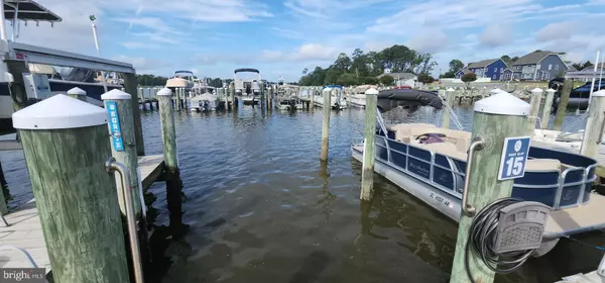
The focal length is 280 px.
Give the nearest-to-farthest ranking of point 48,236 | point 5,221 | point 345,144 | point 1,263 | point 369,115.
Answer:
point 48,236, point 1,263, point 5,221, point 369,115, point 345,144

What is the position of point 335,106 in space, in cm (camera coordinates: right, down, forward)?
(394, -418, 3331)

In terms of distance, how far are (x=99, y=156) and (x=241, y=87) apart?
4504cm

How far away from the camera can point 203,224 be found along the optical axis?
6.50 m

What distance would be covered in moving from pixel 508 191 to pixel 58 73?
22.7m

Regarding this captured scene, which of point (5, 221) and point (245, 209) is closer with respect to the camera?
point (5, 221)

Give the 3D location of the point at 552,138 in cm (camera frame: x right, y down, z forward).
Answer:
(990, -10, 1099)

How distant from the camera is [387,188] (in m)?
8.43

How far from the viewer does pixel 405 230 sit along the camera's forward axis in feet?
20.4

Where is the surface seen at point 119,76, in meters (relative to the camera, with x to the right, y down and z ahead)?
(-18.85, -6.70, 28.55)

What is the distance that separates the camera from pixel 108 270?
1.90m

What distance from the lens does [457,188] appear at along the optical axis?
6.12 m

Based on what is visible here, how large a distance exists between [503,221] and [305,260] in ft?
11.8

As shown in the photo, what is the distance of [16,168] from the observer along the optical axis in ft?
35.7

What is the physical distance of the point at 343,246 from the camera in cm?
565

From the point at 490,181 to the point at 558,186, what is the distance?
12.9ft

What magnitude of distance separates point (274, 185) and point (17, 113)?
7.64 metres

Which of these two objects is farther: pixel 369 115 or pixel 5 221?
pixel 369 115

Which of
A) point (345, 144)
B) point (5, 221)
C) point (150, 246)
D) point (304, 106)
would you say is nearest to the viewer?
point (5, 221)

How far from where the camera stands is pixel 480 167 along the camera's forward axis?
2461 millimetres

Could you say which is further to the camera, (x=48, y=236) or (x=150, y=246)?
(x=150, y=246)

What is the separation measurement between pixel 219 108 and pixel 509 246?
33.6m

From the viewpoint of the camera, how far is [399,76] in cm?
7656
